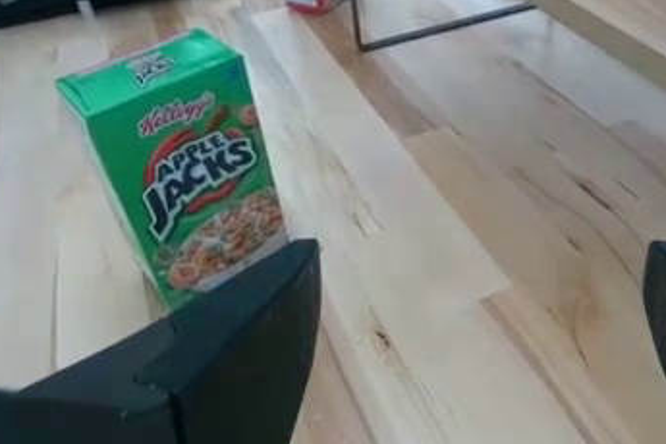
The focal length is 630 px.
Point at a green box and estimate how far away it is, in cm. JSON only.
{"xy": [180, 159], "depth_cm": 28.3}
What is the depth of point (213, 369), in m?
0.065
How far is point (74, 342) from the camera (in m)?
0.308
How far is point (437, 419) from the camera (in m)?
0.268
